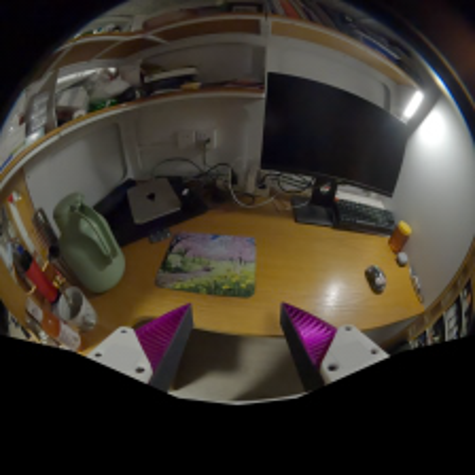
The real-world width of the picture-printed mouse mat is close to 27.5 cm.
Along the camera's viewing axis, the small dark mouse is 44.9 cm out.
When the keyboard and the wooden desk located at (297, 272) are compared by distance to the camera, the closer is the wooden desk.
The vector from the dark monitor located at (329, 128) to the keyboard located at (350, 206) has a length of 35.5 cm.
